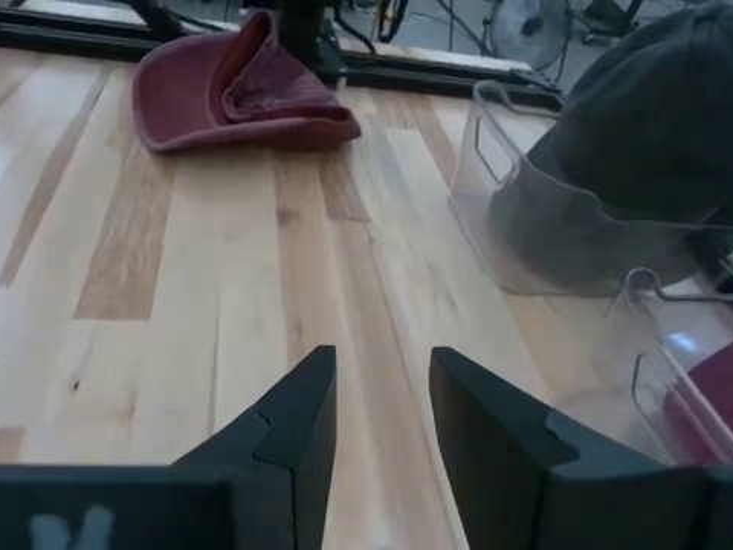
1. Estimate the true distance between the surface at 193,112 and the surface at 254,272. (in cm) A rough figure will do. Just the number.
22
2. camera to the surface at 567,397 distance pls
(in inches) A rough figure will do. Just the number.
13
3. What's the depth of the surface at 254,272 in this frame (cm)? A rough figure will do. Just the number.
36
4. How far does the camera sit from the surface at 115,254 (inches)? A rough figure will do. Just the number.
14
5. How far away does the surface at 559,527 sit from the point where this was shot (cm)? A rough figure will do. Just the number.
6
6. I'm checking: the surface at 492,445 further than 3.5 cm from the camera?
yes
